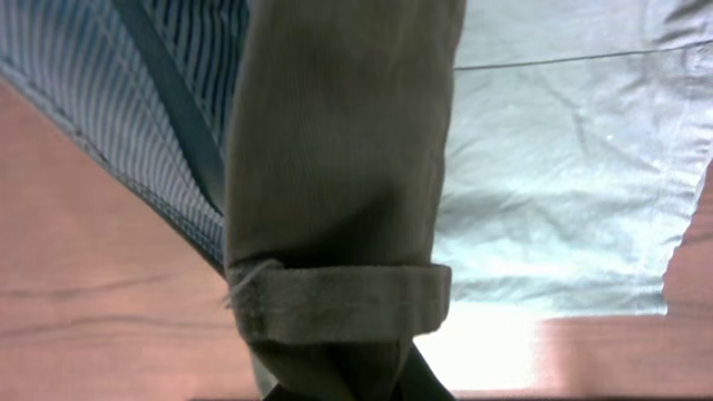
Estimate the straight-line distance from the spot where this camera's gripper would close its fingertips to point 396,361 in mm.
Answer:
30

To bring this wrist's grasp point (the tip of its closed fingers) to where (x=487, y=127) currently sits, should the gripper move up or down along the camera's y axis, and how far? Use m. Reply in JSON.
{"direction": "up", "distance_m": 0.081}

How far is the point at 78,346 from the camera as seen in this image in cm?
41.7

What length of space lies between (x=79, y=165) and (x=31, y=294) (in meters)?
0.198

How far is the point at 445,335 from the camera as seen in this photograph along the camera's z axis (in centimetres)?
33.5

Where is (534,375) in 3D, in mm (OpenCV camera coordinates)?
(170, 170, 349)

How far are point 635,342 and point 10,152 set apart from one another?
0.546 m

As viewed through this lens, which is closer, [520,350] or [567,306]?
[567,306]

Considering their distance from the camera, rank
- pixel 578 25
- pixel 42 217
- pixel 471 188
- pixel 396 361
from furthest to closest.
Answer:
1. pixel 42 217
2. pixel 471 188
3. pixel 578 25
4. pixel 396 361

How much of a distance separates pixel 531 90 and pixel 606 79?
0.136ft

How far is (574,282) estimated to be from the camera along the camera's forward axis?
28.7 cm

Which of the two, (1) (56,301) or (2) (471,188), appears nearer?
(2) (471,188)

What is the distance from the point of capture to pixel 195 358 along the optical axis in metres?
0.399

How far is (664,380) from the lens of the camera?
1.085ft

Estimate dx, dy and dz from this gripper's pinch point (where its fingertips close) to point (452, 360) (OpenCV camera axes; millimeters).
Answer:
(92, 121, 256)

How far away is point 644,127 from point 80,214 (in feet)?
1.424

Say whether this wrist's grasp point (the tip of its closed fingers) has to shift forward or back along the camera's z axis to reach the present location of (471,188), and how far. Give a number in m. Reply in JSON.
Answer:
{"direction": "forward", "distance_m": 0.162}

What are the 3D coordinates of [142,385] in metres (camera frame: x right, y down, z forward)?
(-0.269, 0.228, 0.442)

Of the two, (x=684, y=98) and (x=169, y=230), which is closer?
(x=684, y=98)

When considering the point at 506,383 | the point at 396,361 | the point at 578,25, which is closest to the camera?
the point at 396,361

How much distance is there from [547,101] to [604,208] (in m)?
0.093

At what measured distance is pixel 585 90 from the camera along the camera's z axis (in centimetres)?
21.5

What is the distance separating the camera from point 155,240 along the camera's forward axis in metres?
0.317

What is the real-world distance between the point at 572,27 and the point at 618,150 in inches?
3.41

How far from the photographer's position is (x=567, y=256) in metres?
0.276

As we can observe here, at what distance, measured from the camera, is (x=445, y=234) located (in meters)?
0.278

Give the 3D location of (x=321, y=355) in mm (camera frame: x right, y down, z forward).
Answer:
(-7, 29, 69)
